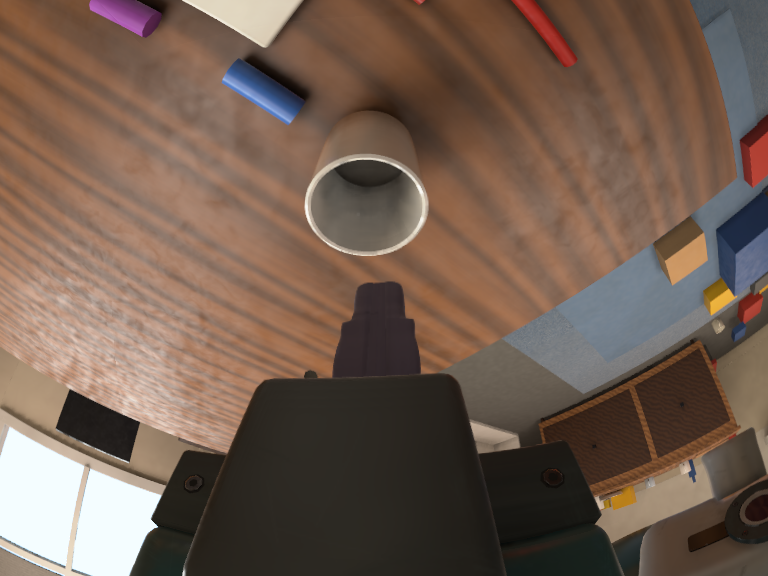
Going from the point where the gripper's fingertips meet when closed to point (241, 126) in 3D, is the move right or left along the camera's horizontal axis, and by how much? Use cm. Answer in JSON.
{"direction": "left", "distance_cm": 13.0}

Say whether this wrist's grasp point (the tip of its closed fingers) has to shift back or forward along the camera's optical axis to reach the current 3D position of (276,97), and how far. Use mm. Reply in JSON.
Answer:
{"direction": "forward", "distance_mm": 71}

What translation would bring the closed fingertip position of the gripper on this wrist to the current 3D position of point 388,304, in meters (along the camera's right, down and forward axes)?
(0.004, 0.002, -0.027)

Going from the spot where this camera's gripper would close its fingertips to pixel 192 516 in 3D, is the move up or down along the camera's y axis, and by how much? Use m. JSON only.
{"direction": "down", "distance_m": 0.036}

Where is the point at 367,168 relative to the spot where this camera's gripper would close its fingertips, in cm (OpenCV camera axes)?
(-1.4, -11.7, 14.3)

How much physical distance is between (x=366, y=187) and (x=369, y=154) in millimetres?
123

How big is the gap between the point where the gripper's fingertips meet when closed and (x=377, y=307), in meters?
0.028

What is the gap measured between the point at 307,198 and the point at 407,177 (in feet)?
0.357

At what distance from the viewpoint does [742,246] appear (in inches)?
40.94

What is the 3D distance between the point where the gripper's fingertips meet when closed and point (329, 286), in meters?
0.278

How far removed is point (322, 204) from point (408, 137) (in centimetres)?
9.0

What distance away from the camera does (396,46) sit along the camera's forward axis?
232 mm

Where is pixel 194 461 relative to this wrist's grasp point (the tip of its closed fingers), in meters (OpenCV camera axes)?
(-0.037, 0.031, -0.111)

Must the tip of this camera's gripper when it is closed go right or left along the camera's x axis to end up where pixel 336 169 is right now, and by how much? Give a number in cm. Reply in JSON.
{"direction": "left", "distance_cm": 4.3}

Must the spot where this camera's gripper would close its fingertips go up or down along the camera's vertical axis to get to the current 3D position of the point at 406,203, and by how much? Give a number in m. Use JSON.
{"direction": "up", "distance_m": 0.074}

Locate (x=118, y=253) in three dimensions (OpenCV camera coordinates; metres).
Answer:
(-0.370, -0.048, 0.382)

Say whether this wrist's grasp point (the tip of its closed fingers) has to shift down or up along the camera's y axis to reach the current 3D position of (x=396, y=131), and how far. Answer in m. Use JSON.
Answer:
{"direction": "up", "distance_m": 0.126}

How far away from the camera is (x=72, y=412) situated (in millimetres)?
1121

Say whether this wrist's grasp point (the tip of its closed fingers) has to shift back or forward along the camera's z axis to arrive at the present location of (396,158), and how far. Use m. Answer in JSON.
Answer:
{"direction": "forward", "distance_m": 0.042}

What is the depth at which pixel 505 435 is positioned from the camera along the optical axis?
122.47 inches
